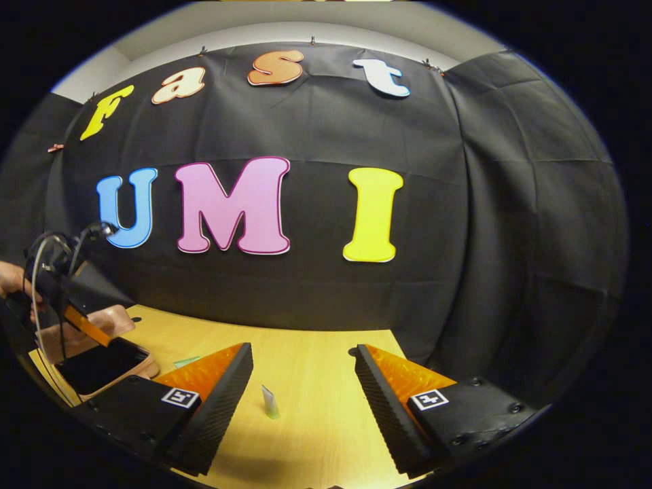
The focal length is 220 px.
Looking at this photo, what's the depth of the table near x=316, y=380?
The distance between the lens and the table near x=316, y=380 is 44.4 cm.
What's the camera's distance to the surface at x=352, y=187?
The surface at x=352, y=187 has a depth from the camera of 60.6 cm.
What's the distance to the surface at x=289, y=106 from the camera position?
By my estimate, the surface at x=289, y=106 is 55.4 cm from the camera.
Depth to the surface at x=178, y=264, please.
From where the picture was taken, the surface at x=178, y=264 is about 59.8 cm away.
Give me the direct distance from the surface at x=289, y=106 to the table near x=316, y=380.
From the surface at x=289, y=106 to the table near x=316, y=380 it is 89.4 cm.
